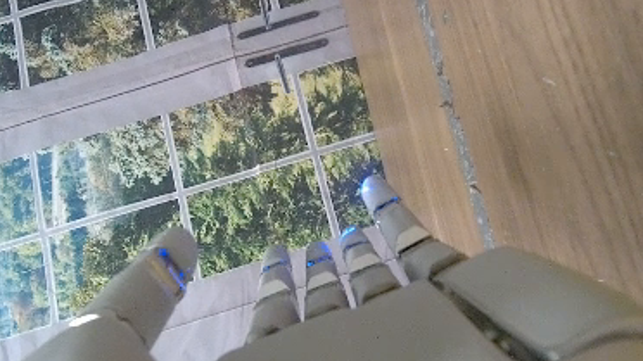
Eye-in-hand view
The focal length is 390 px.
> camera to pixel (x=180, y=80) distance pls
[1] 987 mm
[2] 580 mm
2
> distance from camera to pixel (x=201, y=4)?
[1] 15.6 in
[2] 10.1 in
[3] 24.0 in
3
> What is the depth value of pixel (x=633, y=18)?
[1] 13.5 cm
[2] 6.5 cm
1
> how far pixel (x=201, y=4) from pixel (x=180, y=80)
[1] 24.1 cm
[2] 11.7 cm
2
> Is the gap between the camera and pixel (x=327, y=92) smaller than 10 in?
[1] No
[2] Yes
1
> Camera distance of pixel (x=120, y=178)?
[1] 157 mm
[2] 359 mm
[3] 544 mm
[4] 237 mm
3
